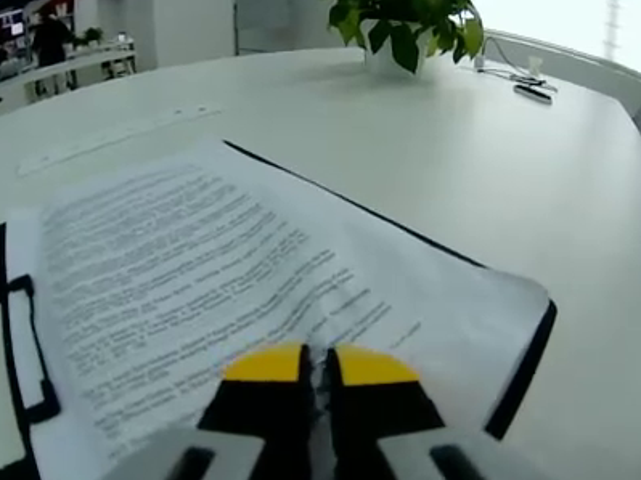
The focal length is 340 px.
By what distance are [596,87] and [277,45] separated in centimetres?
284.4

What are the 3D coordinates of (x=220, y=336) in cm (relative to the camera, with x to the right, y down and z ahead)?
(-3.9, 3.9, 12.7)

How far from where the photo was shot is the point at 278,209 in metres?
0.202

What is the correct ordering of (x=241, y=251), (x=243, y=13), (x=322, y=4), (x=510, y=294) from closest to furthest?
(x=510, y=294)
(x=241, y=251)
(x=322, y=4)
(x=243, y=13)

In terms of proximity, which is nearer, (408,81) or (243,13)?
(408,81)

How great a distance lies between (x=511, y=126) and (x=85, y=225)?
52.0cm

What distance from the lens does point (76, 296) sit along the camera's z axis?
0.135 m

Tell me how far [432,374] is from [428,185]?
0.180 metres

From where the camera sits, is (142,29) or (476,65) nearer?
(476,65)

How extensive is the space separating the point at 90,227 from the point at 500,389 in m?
0.232

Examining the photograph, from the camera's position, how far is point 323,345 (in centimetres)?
12.6

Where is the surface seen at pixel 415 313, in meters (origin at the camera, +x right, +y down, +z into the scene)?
(0.040, 0.032, 0.138)

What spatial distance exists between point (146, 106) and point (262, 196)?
1.270 ft

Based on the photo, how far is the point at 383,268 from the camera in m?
0.162

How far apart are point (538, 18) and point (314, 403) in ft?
7.792

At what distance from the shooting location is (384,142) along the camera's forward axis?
0.332 m

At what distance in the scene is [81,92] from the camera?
0.628 metres

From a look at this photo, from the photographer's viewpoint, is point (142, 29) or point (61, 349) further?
point (142, 29)

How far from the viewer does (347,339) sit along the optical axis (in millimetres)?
128

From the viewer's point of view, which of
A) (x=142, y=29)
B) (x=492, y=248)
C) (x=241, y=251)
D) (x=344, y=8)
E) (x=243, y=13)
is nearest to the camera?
(x=241, y=251)

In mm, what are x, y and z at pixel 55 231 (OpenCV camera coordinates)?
(-174, 2, 172)

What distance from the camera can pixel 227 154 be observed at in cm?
27.4

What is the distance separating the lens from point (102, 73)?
3606 millimetres
